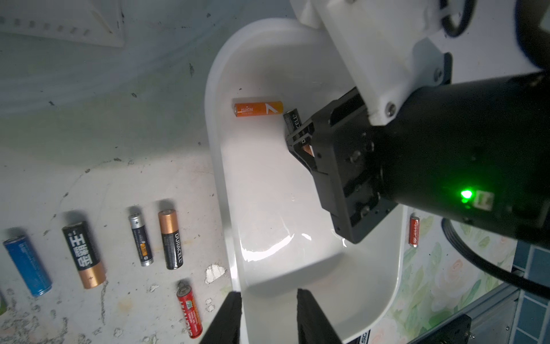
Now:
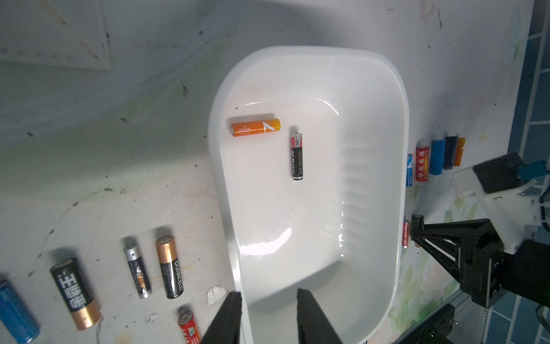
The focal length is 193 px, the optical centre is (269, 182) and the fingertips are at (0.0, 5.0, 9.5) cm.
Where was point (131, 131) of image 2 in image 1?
[140, 106]
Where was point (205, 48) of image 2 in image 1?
[212, 30]
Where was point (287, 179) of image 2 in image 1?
[289, 164]
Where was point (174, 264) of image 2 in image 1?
[175, 236]
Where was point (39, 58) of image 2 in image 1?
[61, 33]
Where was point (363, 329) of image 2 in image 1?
[364, 321]
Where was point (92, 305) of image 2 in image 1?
[98, 267]
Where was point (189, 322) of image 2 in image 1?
[187, 295]
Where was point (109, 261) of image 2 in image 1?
[115, 228]
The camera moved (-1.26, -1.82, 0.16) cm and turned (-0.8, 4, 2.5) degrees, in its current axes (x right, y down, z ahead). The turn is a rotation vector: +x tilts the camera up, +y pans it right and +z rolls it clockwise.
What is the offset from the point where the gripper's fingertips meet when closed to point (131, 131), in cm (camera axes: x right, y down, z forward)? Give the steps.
Match in image 1: (140, 106)
Lens distortion: small
Without the rotation = (140, 106) rotated by (0.8, -4, -2.5) degrees = (115, 105)
Disparity in y = 105 - 131 = -26 px
Pixels from centre = 105 - 182 = -77 px
Depth = (focal length × move down - pixels from centre × move ahead) / disparity = (193 × (-1.82) - (-77) × 0.16) / (-26) = (-351.26 - (-12.32)) / (-26) = -338.94 / (-26) = 13.0 cm
Right of the camera ≈ -9.3 cm
Down from the camera ≈ -3.2 cm
From the fingertips = (right, down, depth) - fingertips = (-9.3, -3.2, 13.0) - (0.0, 5.0, 9.5) = (-9.3, -8.2, 3.5) cm
Would closing now pinch that exact spot? no
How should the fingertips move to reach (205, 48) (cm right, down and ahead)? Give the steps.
Match in image 1: (212, 30)
Lens distortion: small
Without the rotation = (212, 30) rotated by (0.8, -4, -2.5) degrees = (189, 25)
Disparity in y = 25 - 48 = -23 px
Pixels from centre = 25 - 182 = -157 px
Depth = (focal length × move down - pixels from centre × move ahead) / disparity = (193 × (-1.82) - (-157) × 0.16) / (-23) = (-351.26 - (-25.12)) / (-23) = -326.14 / (-23) = 14.2 cm
Right of the camera ≈ -4.7 cm
Down from the camera ≈ -9.2 cm
From the fingertips = (right, down, depth) - fingertips = (-4.7, -9.2, 14.2) - (0.0, 5.0, 9.5) = (-4.7, -14.2, 4.7) cm
Would closing now pinch that exact spot? no
